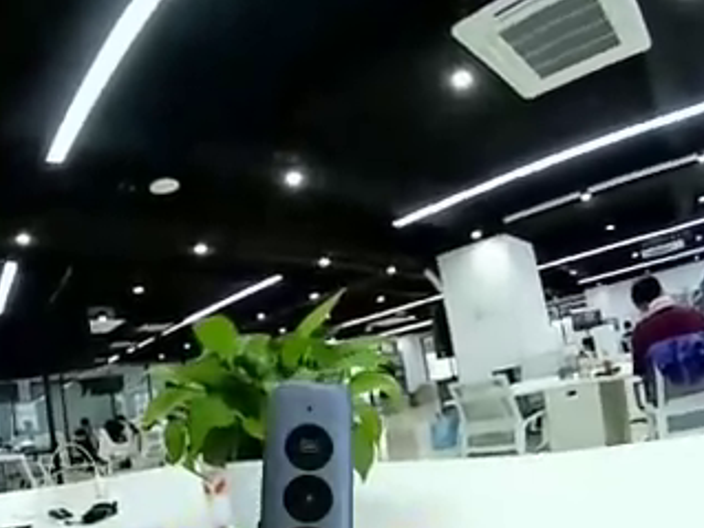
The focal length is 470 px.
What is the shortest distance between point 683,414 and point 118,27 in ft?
10.447

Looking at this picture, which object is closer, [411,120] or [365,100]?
[365,100]

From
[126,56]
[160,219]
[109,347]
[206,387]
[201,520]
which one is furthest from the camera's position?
[109,347]

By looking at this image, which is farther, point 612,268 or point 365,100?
point 612,268

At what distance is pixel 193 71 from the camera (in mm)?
2470

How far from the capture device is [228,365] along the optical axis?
0.586 meters

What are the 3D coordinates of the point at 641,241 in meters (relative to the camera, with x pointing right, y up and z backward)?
(3.878, 0.461, -5.407)

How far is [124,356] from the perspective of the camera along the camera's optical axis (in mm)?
5112

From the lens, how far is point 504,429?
284.7 cm

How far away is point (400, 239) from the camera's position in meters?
5.336

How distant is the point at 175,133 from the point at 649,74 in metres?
3.484

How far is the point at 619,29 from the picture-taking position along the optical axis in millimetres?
1994

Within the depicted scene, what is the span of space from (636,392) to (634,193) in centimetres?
317.7

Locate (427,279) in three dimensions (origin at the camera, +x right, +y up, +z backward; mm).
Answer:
(890, -169, -5497)

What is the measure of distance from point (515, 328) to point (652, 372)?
9.065 feet

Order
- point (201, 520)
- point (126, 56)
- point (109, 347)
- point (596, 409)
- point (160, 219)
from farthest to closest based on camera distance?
1. point (109, 347)
2. point (160, 219)
3. point (596, 409)
4. point (126, 56)
5. point (201, 520)

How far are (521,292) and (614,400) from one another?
92.80 inches

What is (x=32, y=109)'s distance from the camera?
226.9cm

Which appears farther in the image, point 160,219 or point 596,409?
point 160,219

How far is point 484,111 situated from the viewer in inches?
130.17

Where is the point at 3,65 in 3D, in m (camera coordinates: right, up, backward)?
(-1.815, 1.208, -1.862)

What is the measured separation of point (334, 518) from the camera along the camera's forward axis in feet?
0.347

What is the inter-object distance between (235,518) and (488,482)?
440 mm
